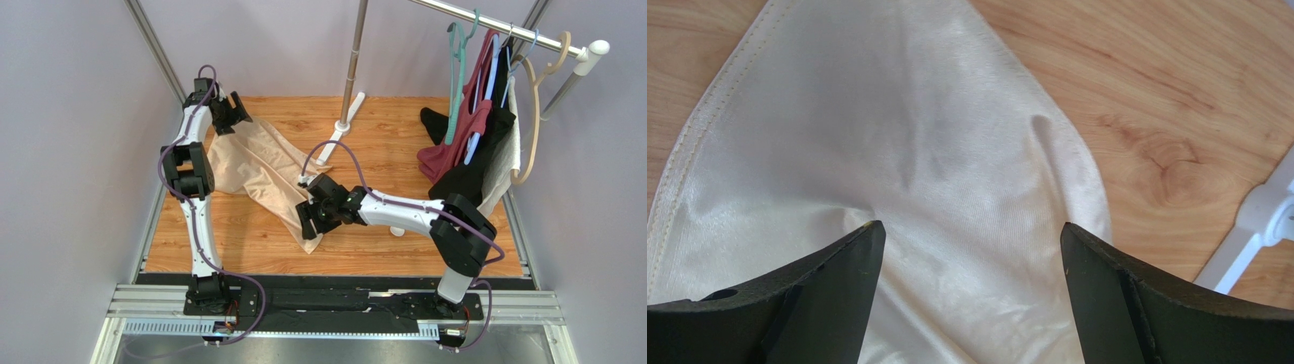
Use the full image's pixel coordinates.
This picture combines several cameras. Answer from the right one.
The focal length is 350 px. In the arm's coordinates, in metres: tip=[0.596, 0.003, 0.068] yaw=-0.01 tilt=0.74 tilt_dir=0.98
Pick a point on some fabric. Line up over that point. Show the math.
Fabric: pixel (891, 150)
Going straight down, the gripper lands at: (934, 200)
Gap right in the picture ≈ -0.022 m
Gap up in the picture ≈ 0.029 m
Picture right, in the arm's axes = (cos(yaw), sin(yaw)) = (cos(-0.01), sin(-0.01)) = (1.000, -0.010)
Picture up, in the arm's axes = (-sin(yaw), cos(yaw)) = (0.010, 1.000)
Move = gap right · picture right + gap up · picture up = -0.022 · (1.000, -0.010) + 0.029 · (0.010, 1.000) = (-0.022, 0.029) m
New position = tip + move = (0.596, 0.003) + (-0.022, 0.029) = (0.574, 0.032) m
Distance to move = √((-0.022)² + 0.029²) = 0.036 m
Lined up to begin with (within 0.02 m)? 0.036 ≥ 0.02, so no
